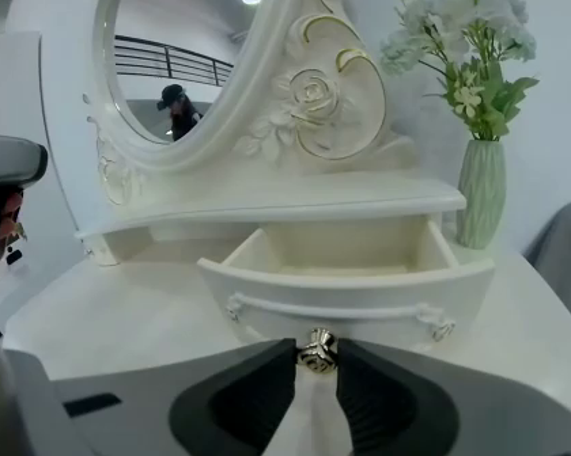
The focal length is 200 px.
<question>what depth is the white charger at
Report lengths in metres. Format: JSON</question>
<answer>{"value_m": null}</answer>
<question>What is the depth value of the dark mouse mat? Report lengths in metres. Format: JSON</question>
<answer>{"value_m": null}</answer>
